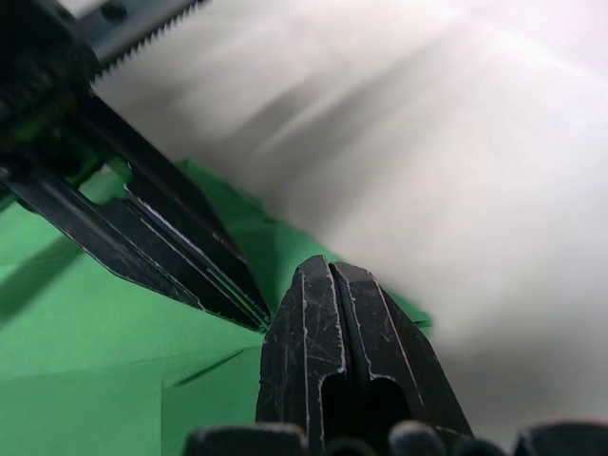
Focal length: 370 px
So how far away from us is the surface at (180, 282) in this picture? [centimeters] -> 9.2 cm.
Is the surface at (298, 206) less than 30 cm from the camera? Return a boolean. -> True
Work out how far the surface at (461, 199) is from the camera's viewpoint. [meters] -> 0.126 m.
